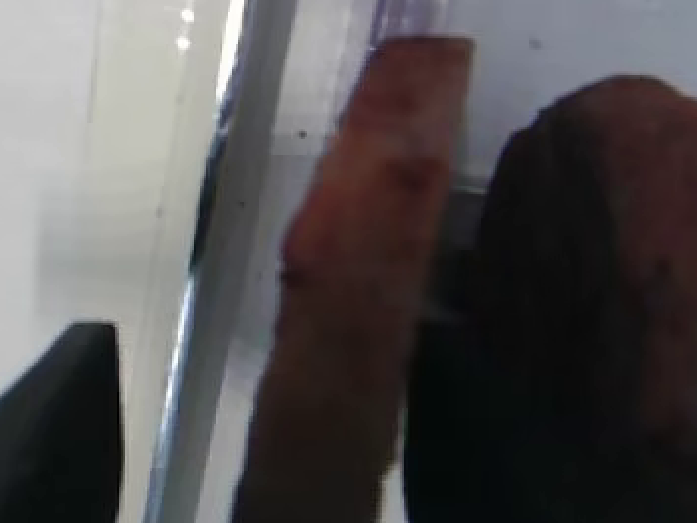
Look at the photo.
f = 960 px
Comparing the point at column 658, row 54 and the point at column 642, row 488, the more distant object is the point at column 658, row 54.
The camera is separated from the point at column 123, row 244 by 178 millimetres.
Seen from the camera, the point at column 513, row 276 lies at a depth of 141 millimetres.
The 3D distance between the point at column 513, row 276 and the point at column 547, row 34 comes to 51 millimetres.
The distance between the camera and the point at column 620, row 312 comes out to 99 millimetres.
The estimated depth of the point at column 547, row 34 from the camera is 170 millimetres.
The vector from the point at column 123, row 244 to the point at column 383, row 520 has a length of 77 millimetres.
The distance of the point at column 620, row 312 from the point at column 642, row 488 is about 20 millimetres.
